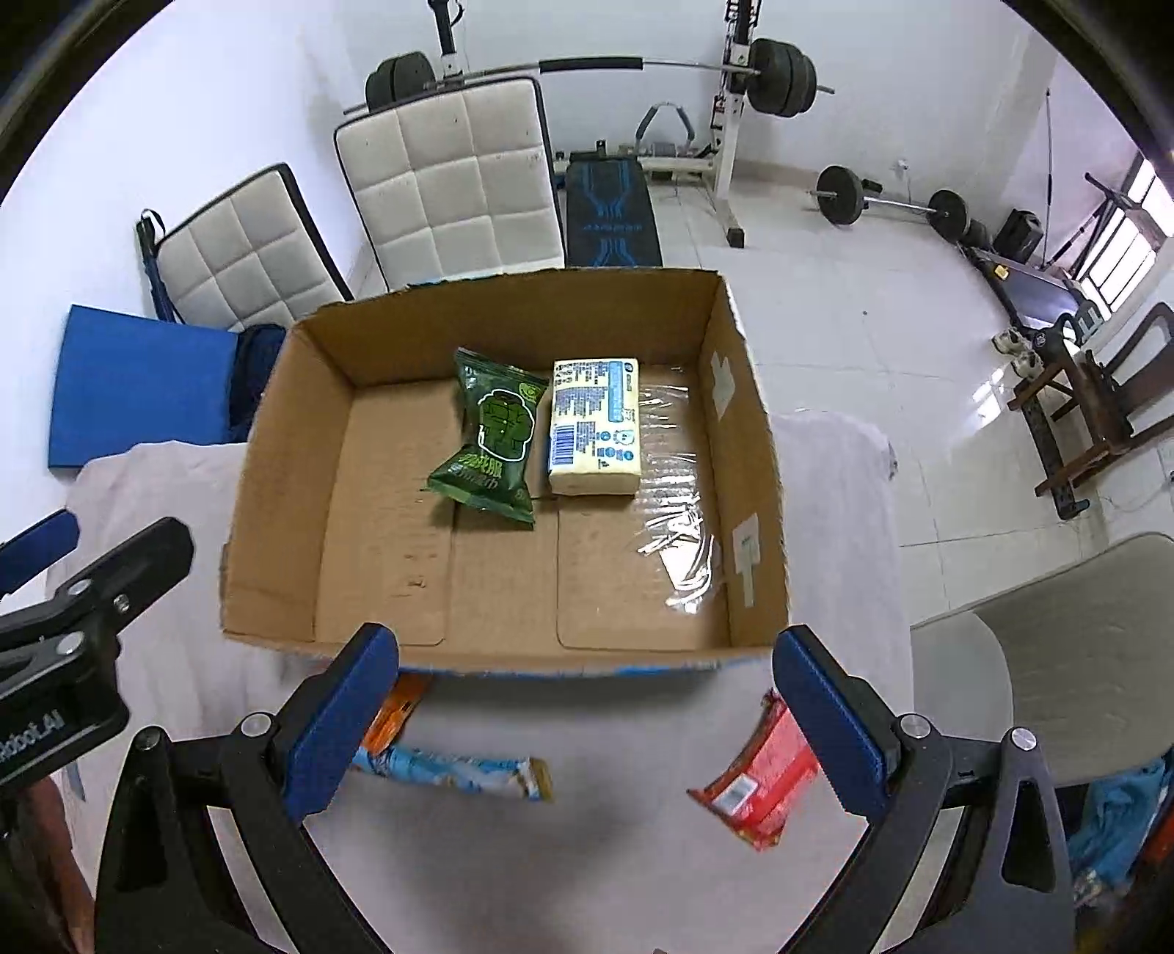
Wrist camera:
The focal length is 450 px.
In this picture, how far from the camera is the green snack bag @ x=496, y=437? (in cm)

About 32.6 centimeters from the camera.

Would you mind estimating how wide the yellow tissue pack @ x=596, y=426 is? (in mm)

Maybe 65 millimeters.

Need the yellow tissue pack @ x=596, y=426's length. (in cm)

It's about 10.5 centimeters long.

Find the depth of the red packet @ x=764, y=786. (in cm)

The red packet @ x=764, y=786 sits about 26.1 centimeters away.

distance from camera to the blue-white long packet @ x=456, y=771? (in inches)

10.7 inches from the camera.

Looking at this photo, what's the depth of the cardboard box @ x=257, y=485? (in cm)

The camera is 27.1 centimeters from the cardboard box @ x=257, y=485.

